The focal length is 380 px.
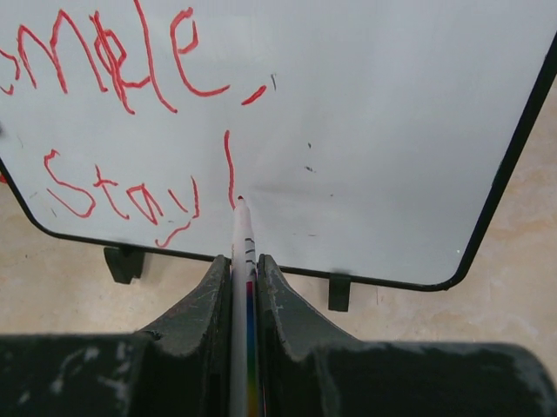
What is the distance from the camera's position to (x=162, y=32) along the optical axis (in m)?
0.166

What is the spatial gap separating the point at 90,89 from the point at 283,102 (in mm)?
102

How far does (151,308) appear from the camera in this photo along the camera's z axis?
0.915 feet

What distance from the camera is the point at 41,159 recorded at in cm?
23.2

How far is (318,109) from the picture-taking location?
175 mm

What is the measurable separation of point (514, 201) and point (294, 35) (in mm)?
204

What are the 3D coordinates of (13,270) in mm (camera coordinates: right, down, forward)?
(-223, 52, 302)

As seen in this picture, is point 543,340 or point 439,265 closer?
point 439,265

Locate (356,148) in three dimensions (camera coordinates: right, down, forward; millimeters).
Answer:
(37, -29, 185)

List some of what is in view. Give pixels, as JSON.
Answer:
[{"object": "white marker", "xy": [241, 234]}]

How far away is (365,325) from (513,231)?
4.71 inches

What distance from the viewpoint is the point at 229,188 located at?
0.215m

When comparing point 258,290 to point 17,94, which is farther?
point 17,94

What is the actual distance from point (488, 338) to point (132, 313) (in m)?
0.248

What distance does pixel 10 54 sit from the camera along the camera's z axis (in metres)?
0.187

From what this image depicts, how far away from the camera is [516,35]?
14.3cm

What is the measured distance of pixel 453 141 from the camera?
0.173m

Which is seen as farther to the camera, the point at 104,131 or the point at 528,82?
the point at 104,131
